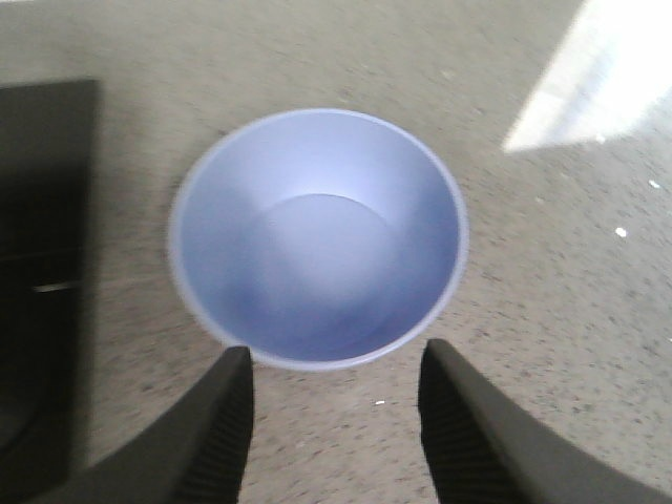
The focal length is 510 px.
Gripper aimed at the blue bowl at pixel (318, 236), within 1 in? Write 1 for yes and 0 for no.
0
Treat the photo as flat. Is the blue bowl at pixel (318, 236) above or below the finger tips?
above
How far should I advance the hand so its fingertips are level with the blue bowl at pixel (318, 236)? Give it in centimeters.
20.8 cm
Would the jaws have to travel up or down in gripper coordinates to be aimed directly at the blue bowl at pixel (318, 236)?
down
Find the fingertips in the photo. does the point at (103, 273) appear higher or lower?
higher
